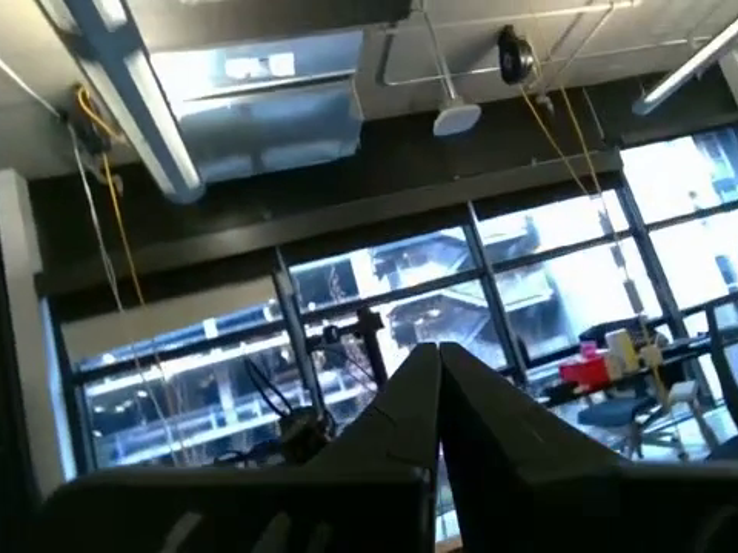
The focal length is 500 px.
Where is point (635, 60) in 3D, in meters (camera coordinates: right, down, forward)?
(1.919, -1.554, 3.476)

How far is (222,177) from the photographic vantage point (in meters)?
3.261

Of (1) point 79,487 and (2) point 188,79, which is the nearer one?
(1) point 79,487

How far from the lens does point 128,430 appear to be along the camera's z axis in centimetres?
306.6

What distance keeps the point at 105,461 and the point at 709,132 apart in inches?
188.77

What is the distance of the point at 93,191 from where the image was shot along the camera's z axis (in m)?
3.228

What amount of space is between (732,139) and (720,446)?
2.706 meters

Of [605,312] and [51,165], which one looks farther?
[605,312]

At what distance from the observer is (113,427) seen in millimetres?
3061

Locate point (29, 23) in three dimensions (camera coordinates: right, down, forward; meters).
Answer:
(-1.497, -1.119, 2.282)

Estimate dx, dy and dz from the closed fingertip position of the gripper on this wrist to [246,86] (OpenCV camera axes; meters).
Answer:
(-0.641, -0.997, 2.501)

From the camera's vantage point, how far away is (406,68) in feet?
10.019

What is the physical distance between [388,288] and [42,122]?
7.197 ft

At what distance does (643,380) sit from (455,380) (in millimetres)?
3346

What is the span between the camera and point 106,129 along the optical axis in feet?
9.717

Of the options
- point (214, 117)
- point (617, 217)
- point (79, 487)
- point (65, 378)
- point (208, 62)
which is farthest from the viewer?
point (617, 217)

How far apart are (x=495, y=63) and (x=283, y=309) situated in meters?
2.103

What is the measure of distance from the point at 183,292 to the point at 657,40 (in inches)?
141.30

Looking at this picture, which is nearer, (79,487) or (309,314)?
(79,487)

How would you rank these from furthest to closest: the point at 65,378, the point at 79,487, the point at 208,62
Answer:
the point at 65,378, the point at 208,62, the point at 79,487

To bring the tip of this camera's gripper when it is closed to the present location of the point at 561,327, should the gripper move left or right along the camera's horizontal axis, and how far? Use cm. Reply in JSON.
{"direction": "right", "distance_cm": 133.6}

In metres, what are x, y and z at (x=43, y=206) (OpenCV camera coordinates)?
(-2.003, -0.432, 3.179)

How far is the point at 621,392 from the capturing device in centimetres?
321.7

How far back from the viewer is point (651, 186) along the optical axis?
361.5cm

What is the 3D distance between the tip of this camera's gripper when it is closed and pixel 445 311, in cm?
333.8

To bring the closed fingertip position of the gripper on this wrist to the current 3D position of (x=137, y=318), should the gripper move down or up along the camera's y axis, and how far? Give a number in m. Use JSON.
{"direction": "down", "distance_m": 0.242}

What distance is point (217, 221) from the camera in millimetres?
3277
